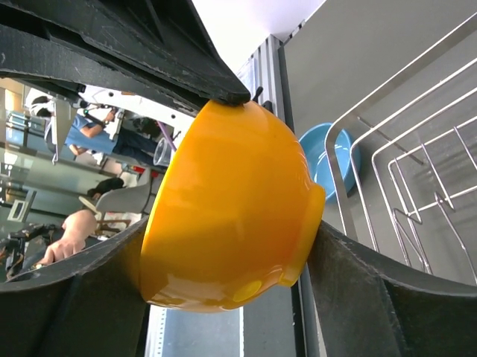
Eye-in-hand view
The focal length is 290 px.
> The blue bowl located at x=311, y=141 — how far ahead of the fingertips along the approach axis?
24.8cm
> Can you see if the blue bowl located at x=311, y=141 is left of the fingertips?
no
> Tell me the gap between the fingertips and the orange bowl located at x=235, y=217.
4.9cm
